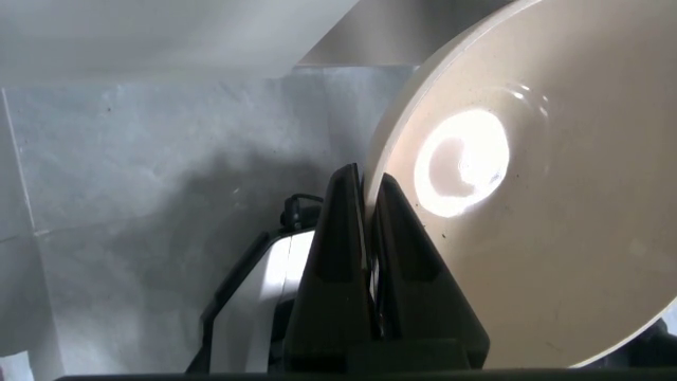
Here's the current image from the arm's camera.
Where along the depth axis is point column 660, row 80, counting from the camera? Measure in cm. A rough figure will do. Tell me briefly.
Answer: Depth: 13 centimeters.
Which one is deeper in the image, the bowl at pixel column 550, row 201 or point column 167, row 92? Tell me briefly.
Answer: Point column 167, row 92 is deeper.
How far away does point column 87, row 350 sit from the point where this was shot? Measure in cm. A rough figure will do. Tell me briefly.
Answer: It's about 62 centimeters away.
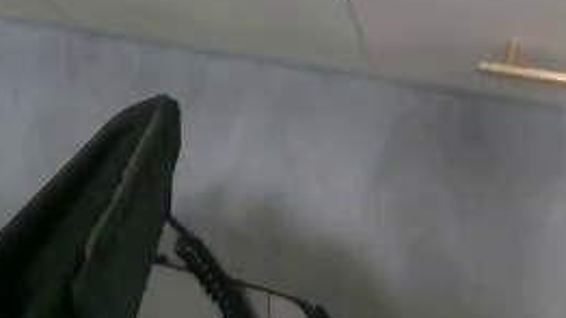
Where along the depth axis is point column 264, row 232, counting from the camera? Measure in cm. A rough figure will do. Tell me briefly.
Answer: Depth: 88 centimeters.
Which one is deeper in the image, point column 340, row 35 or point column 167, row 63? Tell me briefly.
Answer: Point column 167, row 63 is deeper.
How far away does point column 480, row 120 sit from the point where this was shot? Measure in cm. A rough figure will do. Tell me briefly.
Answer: It's about 83 centimeters away.
